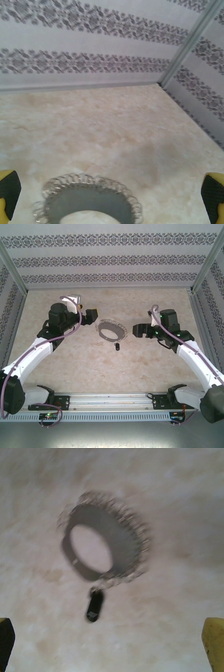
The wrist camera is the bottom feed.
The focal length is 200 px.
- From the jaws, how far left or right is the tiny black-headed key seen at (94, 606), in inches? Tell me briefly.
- 0.7 inches left or so.
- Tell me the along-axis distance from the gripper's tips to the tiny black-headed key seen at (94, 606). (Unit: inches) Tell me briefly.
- Roughly 6.4 inches ahead of the tips.
